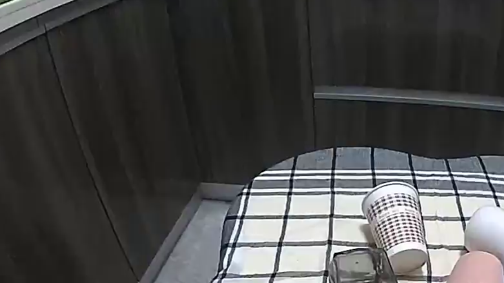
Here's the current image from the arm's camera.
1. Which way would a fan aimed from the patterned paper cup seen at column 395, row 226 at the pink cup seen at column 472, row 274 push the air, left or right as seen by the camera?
right
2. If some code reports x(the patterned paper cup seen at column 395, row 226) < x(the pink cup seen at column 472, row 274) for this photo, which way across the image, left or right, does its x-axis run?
right
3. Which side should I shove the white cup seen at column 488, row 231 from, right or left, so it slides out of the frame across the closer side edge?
left
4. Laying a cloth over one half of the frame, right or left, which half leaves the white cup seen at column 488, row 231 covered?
right
